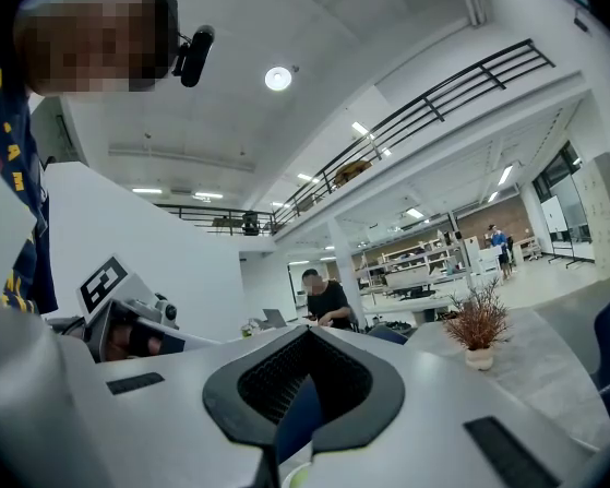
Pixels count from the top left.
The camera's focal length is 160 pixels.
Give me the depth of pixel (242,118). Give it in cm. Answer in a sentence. Pixel (242,118) sits 418.7 cm from the camera.
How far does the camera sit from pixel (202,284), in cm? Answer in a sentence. The camera sees pixel (202,284) at a depth of 225.7 cm.
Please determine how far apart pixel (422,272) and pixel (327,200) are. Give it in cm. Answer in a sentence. A straight line from pixel (422,272) to pixel (327,200) would be 227.6 cm long.
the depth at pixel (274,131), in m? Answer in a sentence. The z-distance from the camera to pixel (274,131) is 4.650 m.
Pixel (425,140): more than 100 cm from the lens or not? Yes.
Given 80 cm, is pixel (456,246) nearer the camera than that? No.
